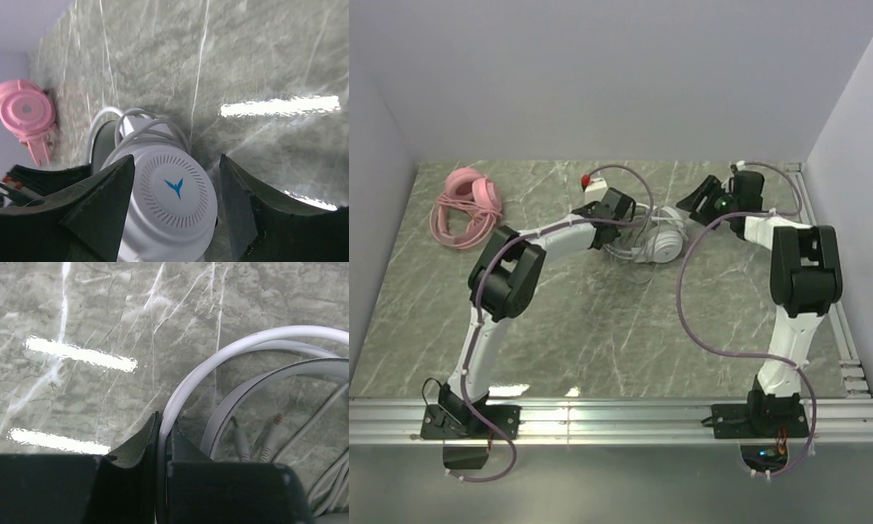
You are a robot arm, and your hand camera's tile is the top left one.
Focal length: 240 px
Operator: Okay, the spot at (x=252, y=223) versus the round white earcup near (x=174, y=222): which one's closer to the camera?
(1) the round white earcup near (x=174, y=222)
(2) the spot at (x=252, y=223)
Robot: 2
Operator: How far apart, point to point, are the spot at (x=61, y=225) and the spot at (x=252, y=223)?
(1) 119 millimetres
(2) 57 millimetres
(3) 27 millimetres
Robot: 2
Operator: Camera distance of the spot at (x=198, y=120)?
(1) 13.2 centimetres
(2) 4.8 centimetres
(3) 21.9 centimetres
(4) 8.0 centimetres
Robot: 3
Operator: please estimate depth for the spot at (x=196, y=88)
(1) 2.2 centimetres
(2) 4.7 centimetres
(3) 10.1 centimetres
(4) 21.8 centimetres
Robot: 4
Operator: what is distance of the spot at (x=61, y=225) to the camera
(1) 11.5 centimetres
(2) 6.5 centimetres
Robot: 2
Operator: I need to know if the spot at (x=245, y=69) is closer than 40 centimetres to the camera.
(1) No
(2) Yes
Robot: 2
